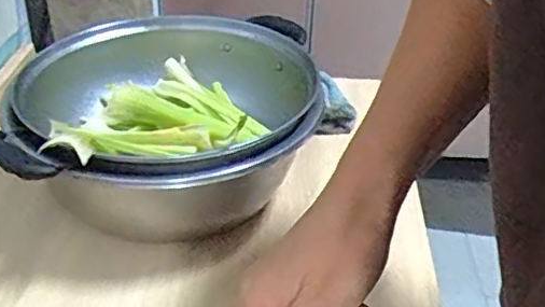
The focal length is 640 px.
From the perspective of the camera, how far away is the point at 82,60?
0.639m

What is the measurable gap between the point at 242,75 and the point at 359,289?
410mm

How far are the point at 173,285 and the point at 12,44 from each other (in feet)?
1.472

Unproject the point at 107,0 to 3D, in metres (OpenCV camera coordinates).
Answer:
(-0.367, -0.339, 1.398)

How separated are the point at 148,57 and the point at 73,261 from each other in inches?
9.69

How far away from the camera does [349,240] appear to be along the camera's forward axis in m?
0.303

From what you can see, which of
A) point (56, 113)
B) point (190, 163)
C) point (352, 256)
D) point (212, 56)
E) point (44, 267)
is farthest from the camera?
point (212, 56)

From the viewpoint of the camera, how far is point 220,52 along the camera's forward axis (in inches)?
26.73

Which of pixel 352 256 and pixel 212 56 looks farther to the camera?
pixel 212 56

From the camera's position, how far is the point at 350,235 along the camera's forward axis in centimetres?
30.4

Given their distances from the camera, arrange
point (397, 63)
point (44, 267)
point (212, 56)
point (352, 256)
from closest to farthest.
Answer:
point (352, 256) < point (397, 63) < point (44, 267) < point (212, 56)

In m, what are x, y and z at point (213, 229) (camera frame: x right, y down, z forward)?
(-0.052, 0.068, 0.560)

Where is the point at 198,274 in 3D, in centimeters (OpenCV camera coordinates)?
(-6.2, 10.2, 53.0)

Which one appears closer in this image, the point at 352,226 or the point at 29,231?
the point at 352,226

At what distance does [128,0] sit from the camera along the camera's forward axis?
1.475 metres

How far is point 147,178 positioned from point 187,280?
10.6cm

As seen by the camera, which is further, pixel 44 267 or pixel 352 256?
pixel 44 267

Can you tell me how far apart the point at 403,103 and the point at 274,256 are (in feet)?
0.343

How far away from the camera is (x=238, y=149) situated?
1.586 ft

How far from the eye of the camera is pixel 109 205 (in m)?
0.562

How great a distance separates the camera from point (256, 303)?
29.9 cm

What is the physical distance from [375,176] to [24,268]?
1.140 feet

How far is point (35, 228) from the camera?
558 mm
